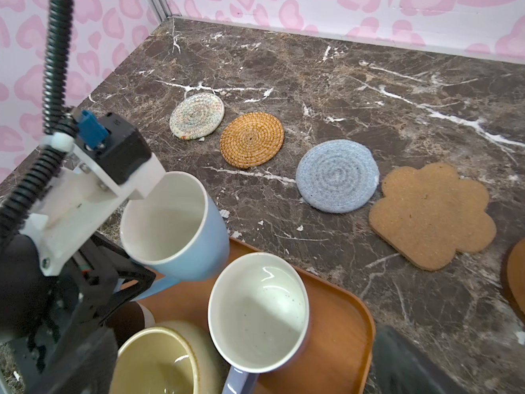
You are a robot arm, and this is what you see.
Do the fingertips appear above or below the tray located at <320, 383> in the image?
above
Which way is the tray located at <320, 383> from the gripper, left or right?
right
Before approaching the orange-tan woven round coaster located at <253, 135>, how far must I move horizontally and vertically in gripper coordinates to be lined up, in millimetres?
right 24mm, down 35mm
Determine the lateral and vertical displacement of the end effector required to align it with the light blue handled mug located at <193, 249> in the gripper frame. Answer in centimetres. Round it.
left 4cm, down 5cm
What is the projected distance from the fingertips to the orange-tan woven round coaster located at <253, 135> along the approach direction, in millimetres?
~361mm
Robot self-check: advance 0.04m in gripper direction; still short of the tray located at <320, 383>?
yes
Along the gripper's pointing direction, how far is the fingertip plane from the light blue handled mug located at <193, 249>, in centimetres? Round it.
~11cm
